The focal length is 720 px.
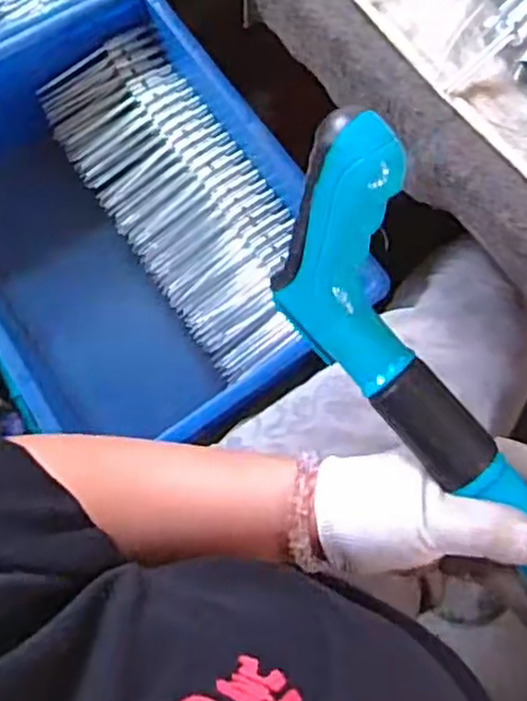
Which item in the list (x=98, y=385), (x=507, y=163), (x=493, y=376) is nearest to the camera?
(x=507, y=163)

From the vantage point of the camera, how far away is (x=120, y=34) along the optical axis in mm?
703

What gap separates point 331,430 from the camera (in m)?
0.526

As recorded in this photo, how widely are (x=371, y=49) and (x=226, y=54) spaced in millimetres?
642

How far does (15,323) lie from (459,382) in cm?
43.2

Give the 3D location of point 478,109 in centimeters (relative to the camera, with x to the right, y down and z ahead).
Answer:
(14.1, -15.9, 44.9)

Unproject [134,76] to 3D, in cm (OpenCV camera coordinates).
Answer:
(-13.1, -28.0, 71.2)

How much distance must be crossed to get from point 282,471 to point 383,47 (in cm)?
28.4

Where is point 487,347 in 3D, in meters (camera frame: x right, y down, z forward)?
(0.170, -0.003, 0.540)

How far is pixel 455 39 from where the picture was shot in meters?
0.465

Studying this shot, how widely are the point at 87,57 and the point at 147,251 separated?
0.693 feet

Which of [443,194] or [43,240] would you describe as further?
[43,240]

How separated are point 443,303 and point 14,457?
339mm

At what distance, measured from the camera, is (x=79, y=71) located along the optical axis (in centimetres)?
70.9

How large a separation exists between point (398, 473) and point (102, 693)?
7.56 inches

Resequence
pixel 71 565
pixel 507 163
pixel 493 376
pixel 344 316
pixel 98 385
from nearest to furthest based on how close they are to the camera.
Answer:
pixel 71 565 < pixel 344 316 < pixel 507 163 < pixel 493 376 < pixel 98 385

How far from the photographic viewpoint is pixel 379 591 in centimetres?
61.1

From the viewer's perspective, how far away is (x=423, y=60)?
455 millimetres

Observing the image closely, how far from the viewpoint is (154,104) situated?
68.7 centimetres

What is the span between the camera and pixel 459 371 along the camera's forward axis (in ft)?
1.793

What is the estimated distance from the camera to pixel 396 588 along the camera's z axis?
61.3 centimetres

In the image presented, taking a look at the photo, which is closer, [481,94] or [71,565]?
[71,565]

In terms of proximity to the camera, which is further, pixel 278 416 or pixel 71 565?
pixel 278 416
